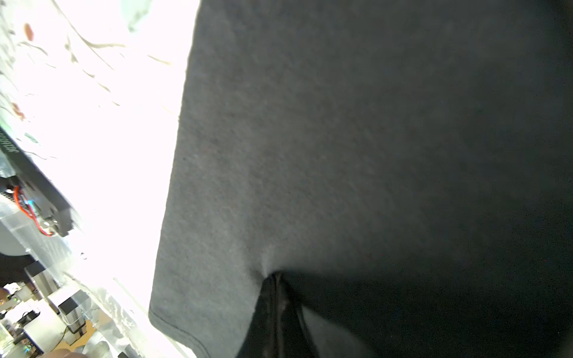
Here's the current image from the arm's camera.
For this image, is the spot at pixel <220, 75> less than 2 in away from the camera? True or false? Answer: false
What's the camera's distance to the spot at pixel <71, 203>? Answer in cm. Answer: 19.7 cm
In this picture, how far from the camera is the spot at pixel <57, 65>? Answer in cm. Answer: 11.2 cm
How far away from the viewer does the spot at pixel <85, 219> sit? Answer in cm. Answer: 19.7 cm
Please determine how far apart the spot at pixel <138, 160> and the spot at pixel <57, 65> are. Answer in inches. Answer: 2.7 in
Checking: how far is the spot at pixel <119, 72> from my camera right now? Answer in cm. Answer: 9.1 cm
